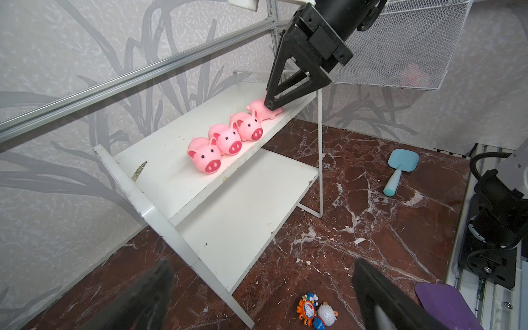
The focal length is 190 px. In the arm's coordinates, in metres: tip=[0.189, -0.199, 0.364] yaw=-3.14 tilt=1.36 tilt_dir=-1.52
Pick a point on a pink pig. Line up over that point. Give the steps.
Pink pig: pixel (204, 154)
Spot straight below the gripper: below the image
Gap right in the image ≈ -0.061 m
Gap up in the image ≈ 0.114 m
Image right, in the arm's axes = (cos(yaw), sin(yaw)) = (cos(-3.14), sin(-3.14)) = (-1.000, -0.002)
Image up, in the arm's axes = (-sin(yaw), cos(yaw)) = (0.002, -1.000)
Move = gap right × image right + gap up × image up = -0.061 × (-1.000, -0.002) + 0.114 × (0.002, -1.000) = (0.061, -0.114) m
Goal = tip + move = (0.189, -0.199) + (0.061, -0.114) = (0.250, -0.313) m
Length of the move = √(0.061² + (-0.114)²) = 0.129 m
Lined up already (within 0.02 m)? 0.129 ≥ 0.02, so no
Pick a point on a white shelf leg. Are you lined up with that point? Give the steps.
White shelf leg: pixel (140, 202)
Spot straight below the gripper: below the image
Gap right in the image ≈ -0.104 m
Gap up in the image ≈ 0.061 m
Image right, in the arm's axes = (cos(yaw), sin(yaw)) = (cos(-3.14), sin(-3.14)) = (-1.000, -0.002)
Image up, in the arm's axes = (-sin(yaw), cos(yaw)) = (0.002, -1.000)
Move = gap right × image right + gap up × image up = -0.104 × (-1.000, -0.002) + 0.061 × (0.002, -1.000) = (0.104, -0.061) m
Goal = tip + move = (0.189, -0.199) + (0.104, -0.061) = (0.293, -0.260) m
Length of the move = √(0.104² + (-0.061)²) = 0.121 m
Lined up (within 0.02 m)? 0.121 ≥ 0.02, so no
